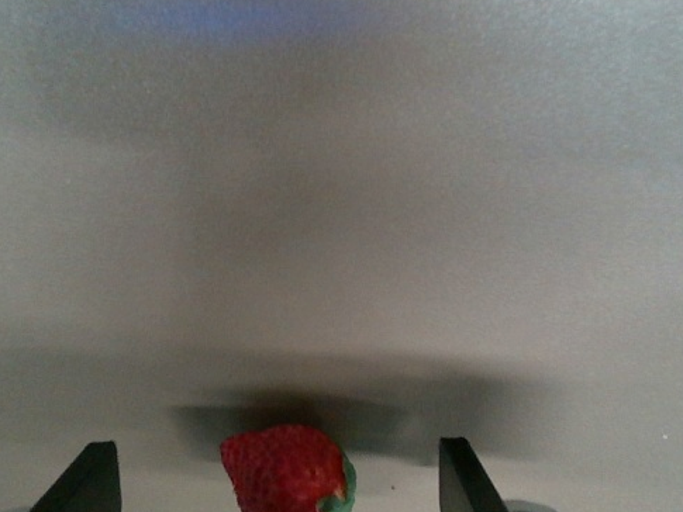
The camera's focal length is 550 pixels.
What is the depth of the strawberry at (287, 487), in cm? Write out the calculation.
True size: about 3.2 cm
Edges: (238, 506), (351, 464)
Size in pixels = sqrt((351 - 238)^2 + (506 - 464)^2) = 121 px
Depth = focal length * true size / size in pixels = 550 * 3.2 / 121 = 14.5 cm
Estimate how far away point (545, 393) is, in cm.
14.3
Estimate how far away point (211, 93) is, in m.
0.117
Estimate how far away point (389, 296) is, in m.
0.135
